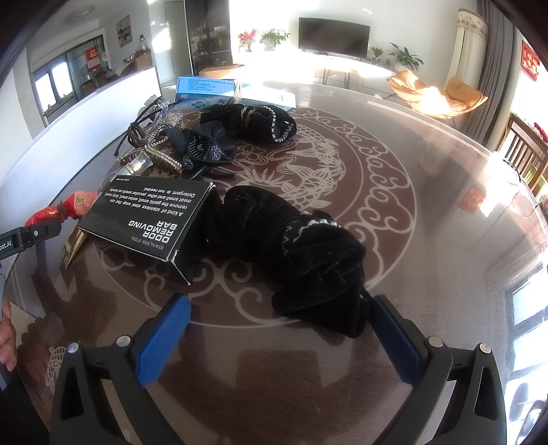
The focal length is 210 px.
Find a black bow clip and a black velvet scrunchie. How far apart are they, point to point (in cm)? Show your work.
Black bow clip: pixel (202, 147), depth ≈ 17.8 cm
Black velvet scrunchie: pixel (308, 257), depth ≈ 9.6 cm
Offset in the image plane ≈ 12.6 cm
Depth offset = 17.8 − 9.6 = 8.2 cm
Distance = √(offset in the image plane² + depth offset²) = √(12.6² + 8.2²) = 15.0 cm
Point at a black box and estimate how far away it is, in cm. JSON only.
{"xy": [151, 219], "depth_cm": 10.7}
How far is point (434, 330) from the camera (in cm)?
9.9
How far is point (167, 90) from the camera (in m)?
0.44
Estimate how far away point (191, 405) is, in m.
0.08
